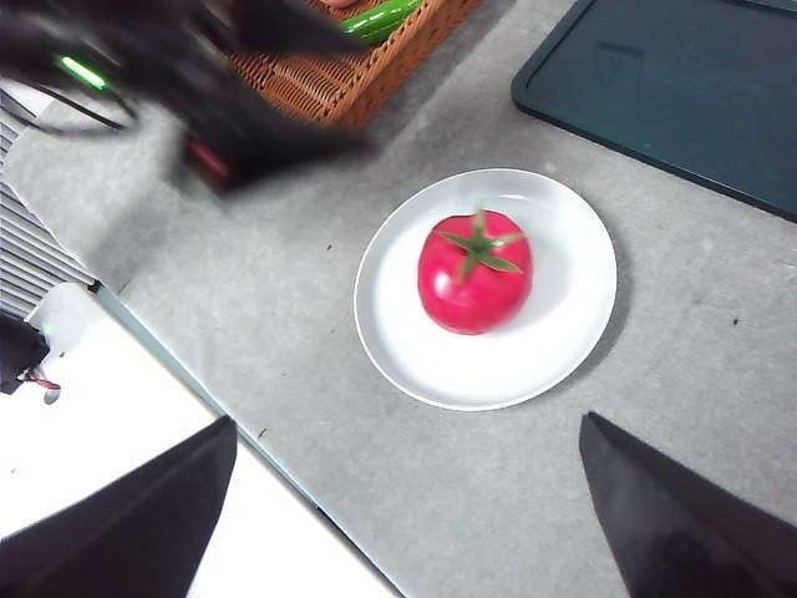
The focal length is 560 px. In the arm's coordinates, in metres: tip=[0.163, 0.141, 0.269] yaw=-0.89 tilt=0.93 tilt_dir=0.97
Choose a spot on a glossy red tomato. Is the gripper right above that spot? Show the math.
Glossy red tomato: pixel (475, 264)
Going straight down, the gripper lands at: (559, 543)
Error right in the image ≈ -0.023 m
Error up in the image ≈ 0.153 m
Image right, in the arm's axes = (cos(yaw), sin(yaw)) = (cos(-0.89), sin(-0.89)) = (0.629, -0.777)
Image up, in the arm's axes = (-sin(yaw), cos(yaw)) = (0.777, 0.629)
Move = error right · image right + error up · image up = -0.023 · (0.629, -0.777) + 0.153 · (0.777, 0.629) = (0.104, 0.114) m
Target = tip + move = (0.163, 0.141) + (0.104, 0.114) = (0.267, 0.255) m
Distance to move = √(0.104² + 0.114²) = 0.154 m
Lined up (within 0.02 m)? 0.154 ≥ 0.02, so no
